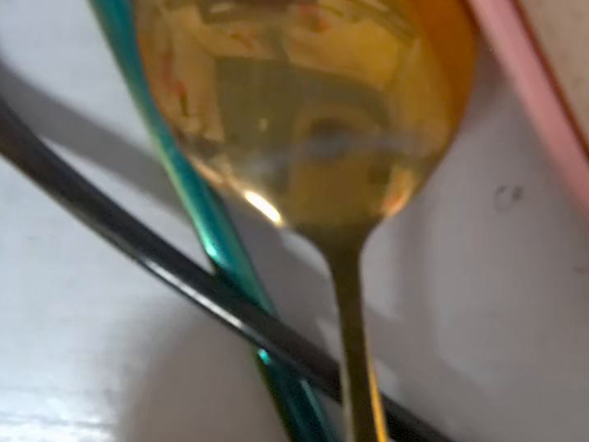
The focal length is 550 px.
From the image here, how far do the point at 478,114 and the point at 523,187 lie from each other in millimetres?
11

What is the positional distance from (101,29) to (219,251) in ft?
0.09

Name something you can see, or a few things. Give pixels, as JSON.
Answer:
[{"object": "gold-bowled spoon", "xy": [303, 33]}]

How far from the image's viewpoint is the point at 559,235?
73 mm

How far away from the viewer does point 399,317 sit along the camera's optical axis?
7.8 cm

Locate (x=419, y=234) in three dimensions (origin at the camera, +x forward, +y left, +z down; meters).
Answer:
(0.076, -0.018, 0.002)

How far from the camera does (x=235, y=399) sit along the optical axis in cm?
8.4

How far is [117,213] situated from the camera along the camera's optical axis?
79 millimetres

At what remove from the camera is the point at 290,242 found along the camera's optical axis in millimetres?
78

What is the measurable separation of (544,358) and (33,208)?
75mm

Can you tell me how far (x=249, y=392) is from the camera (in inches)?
3.28

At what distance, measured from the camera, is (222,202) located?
0.255 ft

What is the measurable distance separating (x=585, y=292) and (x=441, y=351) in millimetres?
22

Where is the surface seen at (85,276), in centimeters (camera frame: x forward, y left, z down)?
(8.3, 2.9, 0.8)

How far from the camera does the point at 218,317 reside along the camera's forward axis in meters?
0.08
